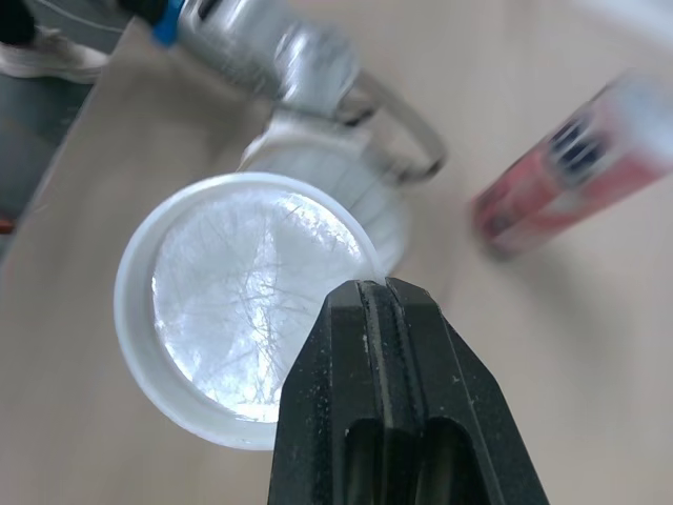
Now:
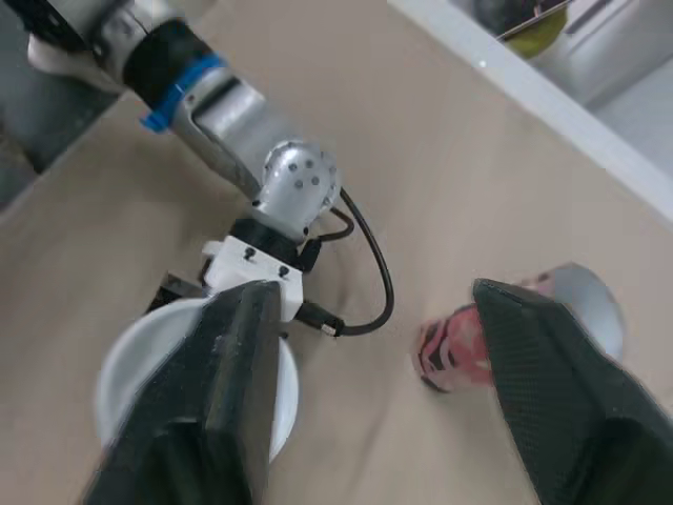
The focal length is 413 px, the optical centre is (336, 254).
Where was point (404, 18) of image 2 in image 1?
out of view
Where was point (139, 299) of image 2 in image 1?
hidden
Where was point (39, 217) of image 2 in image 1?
[79, 168]
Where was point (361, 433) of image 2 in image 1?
hidden
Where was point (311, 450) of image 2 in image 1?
hidden
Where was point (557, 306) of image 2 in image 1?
on the gripper
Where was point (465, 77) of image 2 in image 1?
out of view
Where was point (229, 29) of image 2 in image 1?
out of view
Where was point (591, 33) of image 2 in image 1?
out of view
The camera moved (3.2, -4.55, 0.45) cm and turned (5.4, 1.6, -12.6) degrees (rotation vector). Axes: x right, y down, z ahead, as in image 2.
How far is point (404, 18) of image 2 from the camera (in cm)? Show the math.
Match in image 1: out of view, so can't triangulate
Depth: about 53.0 cm
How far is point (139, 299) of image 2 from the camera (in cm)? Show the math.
Match in image 1: hidden, so can't triangulate
Depth: about 27.9 cm
